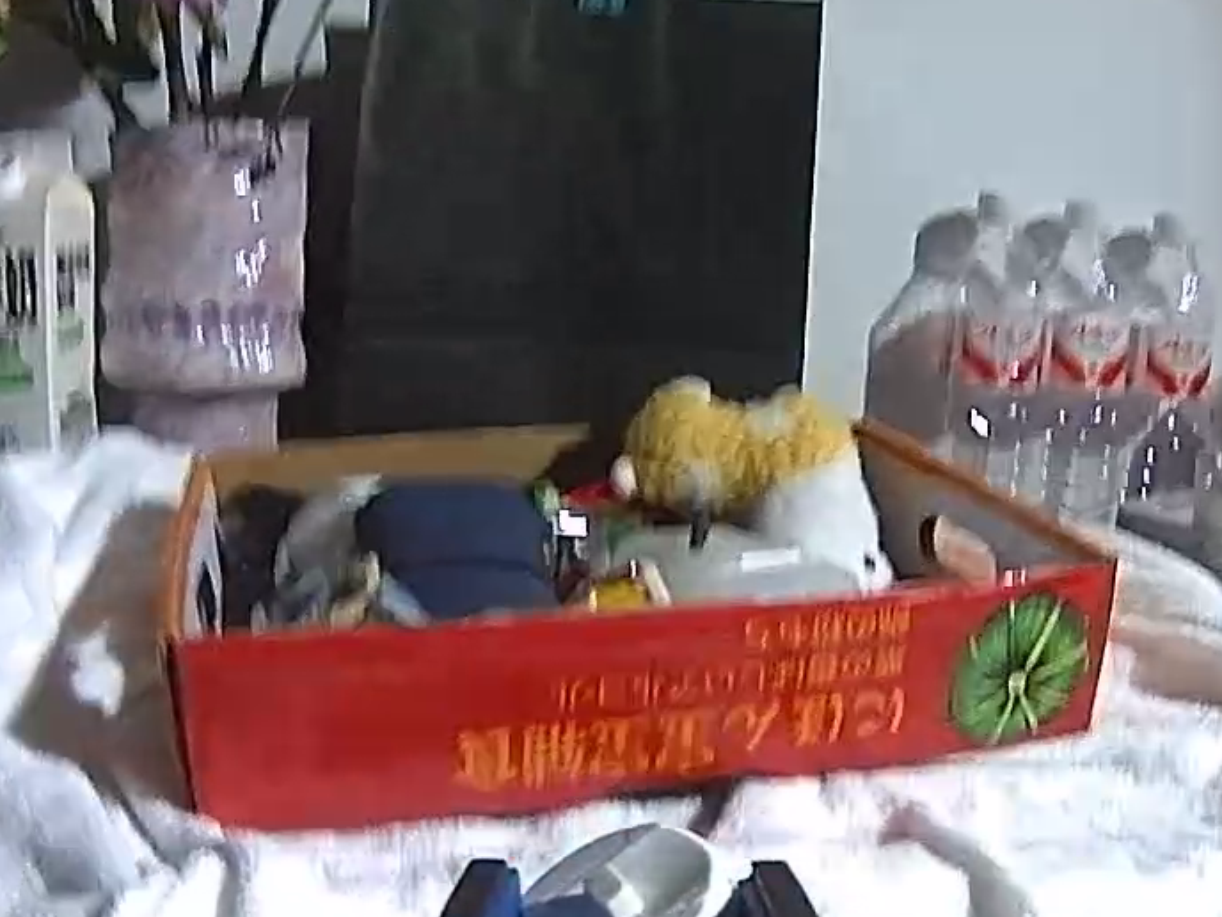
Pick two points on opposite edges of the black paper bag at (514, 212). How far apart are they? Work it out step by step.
Real size ≈ 24.8 cm
Edge pixels: (347, 204), (808, 227)
Size in pixels = √((808 - 347)² + (227 - 204)²) = 462 px
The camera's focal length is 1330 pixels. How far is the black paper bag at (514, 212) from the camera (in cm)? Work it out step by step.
Depth = focal length · real size / size in pixels = 1330 · 24.8 / 462 = 71.4 cm
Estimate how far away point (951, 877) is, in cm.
37.5
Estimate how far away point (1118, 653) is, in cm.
52.9
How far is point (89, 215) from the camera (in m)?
0.66
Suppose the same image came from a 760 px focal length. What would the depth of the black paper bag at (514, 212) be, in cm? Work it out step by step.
Depth = focal length · real size / size in pixels = 760 · 24.8 / 462 = 40.8 cm
